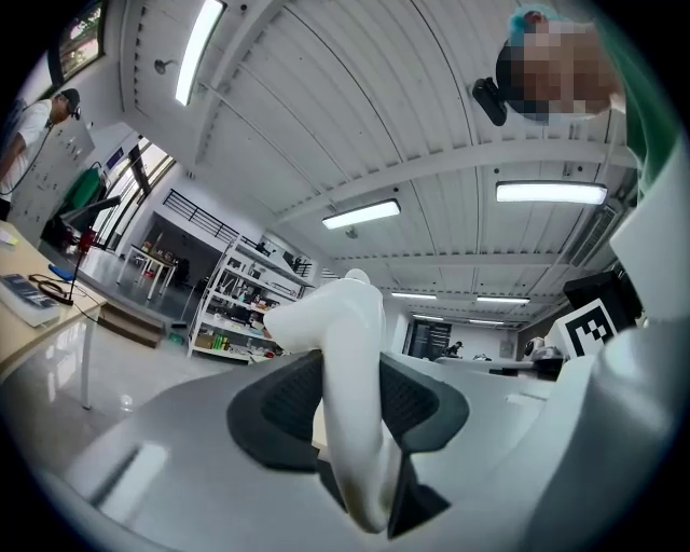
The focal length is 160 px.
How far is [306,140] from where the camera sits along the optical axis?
152.1 cm

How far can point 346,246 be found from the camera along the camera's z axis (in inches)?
143.32

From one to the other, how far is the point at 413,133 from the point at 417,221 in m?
1.29

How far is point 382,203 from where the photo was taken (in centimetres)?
168.6

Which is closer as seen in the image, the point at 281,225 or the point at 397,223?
the point at 397,223

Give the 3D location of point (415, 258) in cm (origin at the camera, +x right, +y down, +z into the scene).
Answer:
(143.7, -28.7, 303.9)

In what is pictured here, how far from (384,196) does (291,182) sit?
4.595 feet

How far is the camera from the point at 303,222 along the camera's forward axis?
322.5 cm

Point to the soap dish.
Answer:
(347, 357)

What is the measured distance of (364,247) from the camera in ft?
11.24

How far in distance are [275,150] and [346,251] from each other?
102.77 inches

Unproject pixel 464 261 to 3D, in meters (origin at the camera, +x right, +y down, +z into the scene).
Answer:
(2.110, -0.195, 2.435)

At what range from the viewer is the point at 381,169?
1639 mm

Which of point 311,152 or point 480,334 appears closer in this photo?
point 311,152

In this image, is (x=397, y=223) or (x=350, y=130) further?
(x=397, y=223)

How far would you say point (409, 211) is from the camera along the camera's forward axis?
2123 millimetres

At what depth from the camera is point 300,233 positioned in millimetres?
3638

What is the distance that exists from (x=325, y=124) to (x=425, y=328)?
22.305 ft
